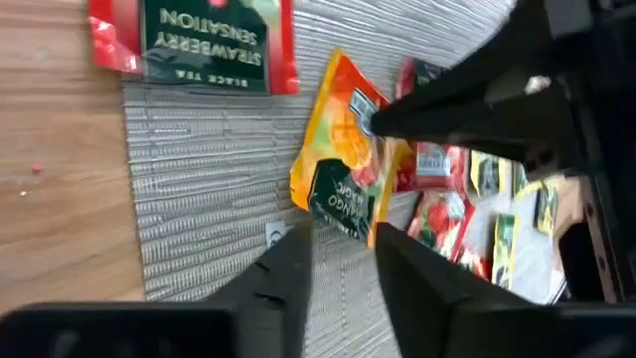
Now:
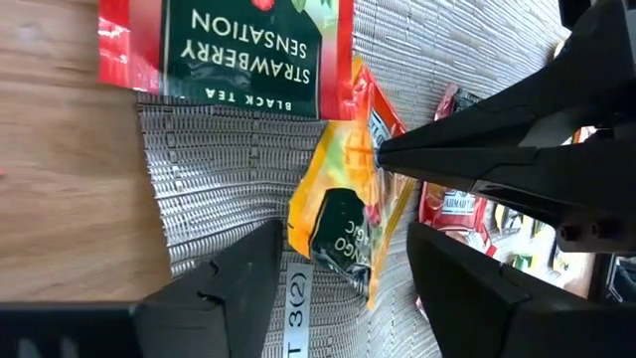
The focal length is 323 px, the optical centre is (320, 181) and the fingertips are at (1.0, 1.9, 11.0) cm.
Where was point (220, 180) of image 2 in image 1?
[198, 150]
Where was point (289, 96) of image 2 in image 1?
[245, 75]
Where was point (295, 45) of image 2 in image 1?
[246, 34]
